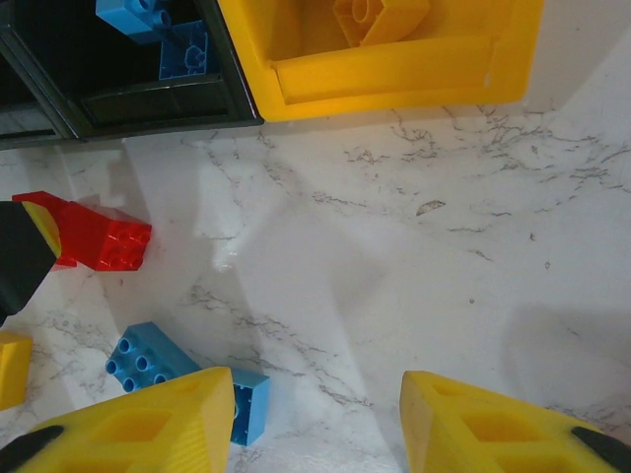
Does the yellow lego at (16, 345) have to move farther from or closer to the camera to get to the yellow container at (467, 54)?
1) closer 2) farther
Answer: 1
From the viewpoint of the camera, is the light blue lego at (145, 360) to the right or left of the yellow lego at (16, 345)?
1) left 2) right
Answer: 2
Which is it in the photo: is the yellow container at (467, 54) to the left or to the right of the yellow lego at (16, 345)?
1) left 2) right
Answer: 2
Against the yellow container at (467, 54), is the yellow lego at (16, 345) down or up in the picture?
1) up 2) down
Answer: 2
Which vertical direction in the frame gets the yellow container at (467, 54) over to the light blue lego at (145, 360)?
1) up 2) down
Answer: 2
